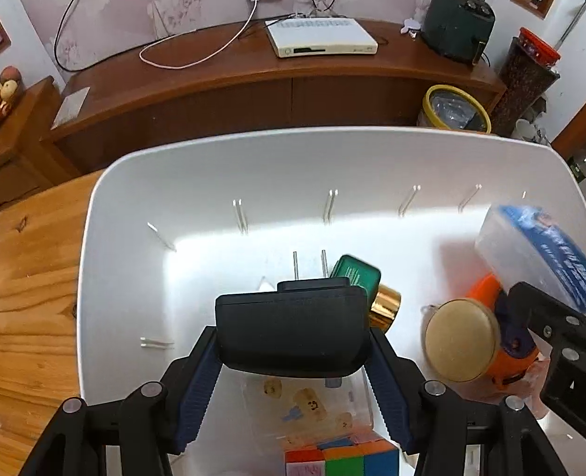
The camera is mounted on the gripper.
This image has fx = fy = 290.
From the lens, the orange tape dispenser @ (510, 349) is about 133 mm away.
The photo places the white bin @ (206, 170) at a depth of 139 mm.
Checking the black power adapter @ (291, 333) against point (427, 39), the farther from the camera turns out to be point (427, 39).
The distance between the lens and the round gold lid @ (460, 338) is 139 mm.
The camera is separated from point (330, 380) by 119 mm.
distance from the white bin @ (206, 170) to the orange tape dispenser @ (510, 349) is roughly 208 mm
